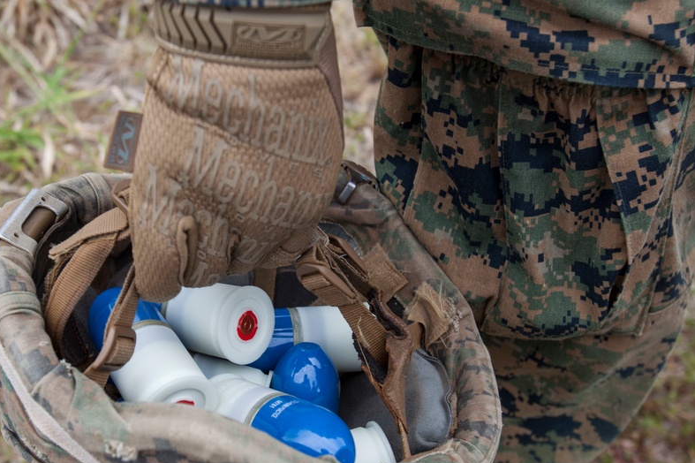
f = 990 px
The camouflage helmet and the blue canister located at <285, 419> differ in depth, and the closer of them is the camouflage helmet.
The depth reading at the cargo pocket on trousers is 0.565 m.
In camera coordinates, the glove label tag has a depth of 0.551 m.
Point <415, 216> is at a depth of 0.630 m.
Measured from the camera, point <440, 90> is 0.561 m away.
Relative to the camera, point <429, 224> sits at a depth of 0.627 m.
